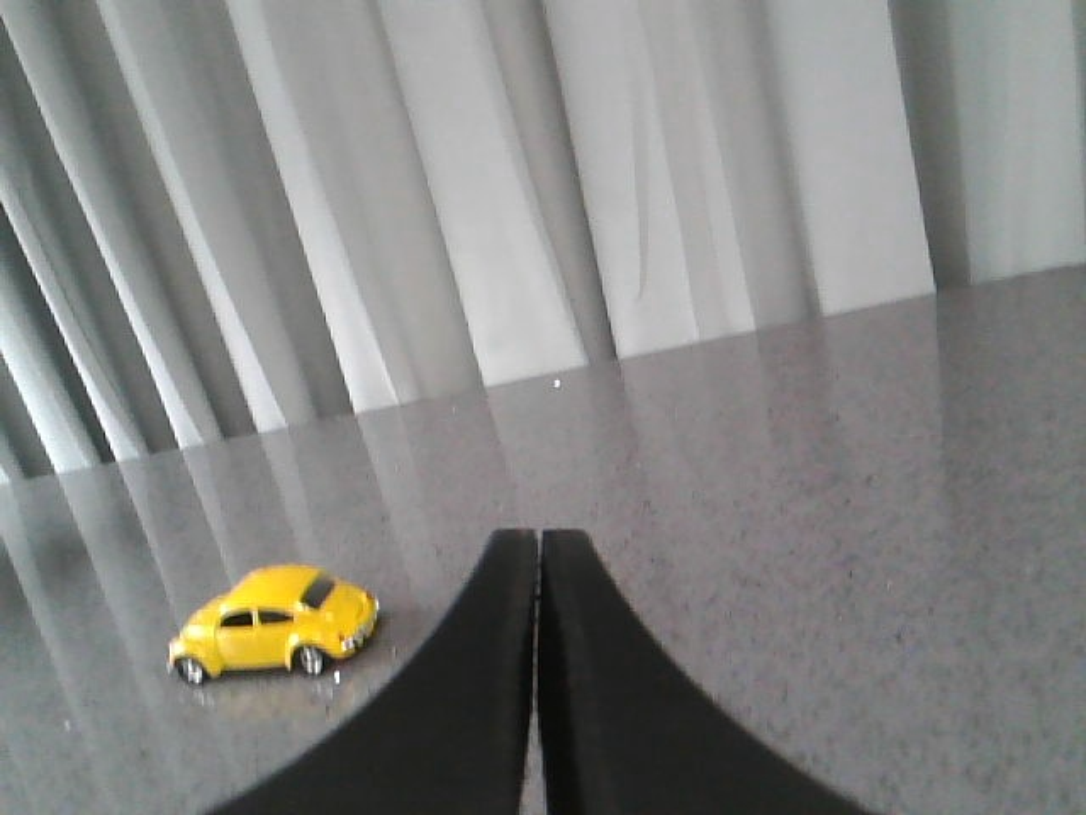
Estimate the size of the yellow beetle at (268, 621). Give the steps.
Real span ≈ 9.8 cm
Endpoints: (183, 628), (377, 614)
Span in pixels = √((377 − 183)² + (628 − 614)²) = 195 px
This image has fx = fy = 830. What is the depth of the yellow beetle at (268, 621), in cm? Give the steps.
Depth = focal length × real span ÷ span in pixels = 830 × 9.8 ÷ 195 = 41.7 cm
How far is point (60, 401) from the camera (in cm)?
87.0
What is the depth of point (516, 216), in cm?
73.6
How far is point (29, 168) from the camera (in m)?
0.789
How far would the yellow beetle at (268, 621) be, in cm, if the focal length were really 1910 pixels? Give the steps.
Depth = focal length × real span ÷ span in pixels = 1910 × 9.8 ÷ 195 = 96.0 cm
